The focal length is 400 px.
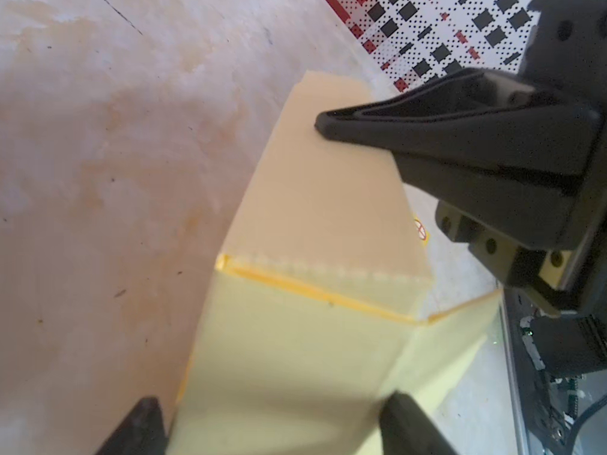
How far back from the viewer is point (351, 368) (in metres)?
0.086

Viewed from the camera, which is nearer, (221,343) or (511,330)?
(221,343)

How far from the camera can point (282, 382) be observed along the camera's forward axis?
87 millimetres

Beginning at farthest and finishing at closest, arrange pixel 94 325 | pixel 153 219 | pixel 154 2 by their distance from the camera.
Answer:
pixel 154 2 → pixel 153 219 → pixel 94 325

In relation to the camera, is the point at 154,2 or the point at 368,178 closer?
the point at 368,178

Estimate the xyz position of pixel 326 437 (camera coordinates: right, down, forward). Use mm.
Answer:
(5, 43, 95)

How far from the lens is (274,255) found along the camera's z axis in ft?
0.254

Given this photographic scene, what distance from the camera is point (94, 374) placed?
0.171 metres

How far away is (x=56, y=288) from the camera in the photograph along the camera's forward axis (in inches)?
6.73

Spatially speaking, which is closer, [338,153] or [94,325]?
[338,153]

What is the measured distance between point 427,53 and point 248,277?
0.635 meters

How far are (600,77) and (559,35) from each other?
27 mm

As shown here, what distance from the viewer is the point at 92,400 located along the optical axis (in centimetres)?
16.7

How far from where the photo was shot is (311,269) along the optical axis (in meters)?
0.077

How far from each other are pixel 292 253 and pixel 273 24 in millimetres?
384

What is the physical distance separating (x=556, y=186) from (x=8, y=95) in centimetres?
23.5

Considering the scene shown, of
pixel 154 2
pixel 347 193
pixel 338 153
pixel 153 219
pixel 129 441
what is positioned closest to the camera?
pixel 129 441

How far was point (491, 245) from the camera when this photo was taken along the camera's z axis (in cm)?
17.6

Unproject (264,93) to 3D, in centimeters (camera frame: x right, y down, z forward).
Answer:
(-3.4, -10.9, 34.3)

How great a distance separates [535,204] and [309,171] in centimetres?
7.4

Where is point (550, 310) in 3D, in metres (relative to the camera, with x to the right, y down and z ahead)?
(0.091, 0.028, 0.161)

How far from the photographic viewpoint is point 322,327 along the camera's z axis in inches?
3.18

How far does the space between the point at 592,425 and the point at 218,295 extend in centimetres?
63.5
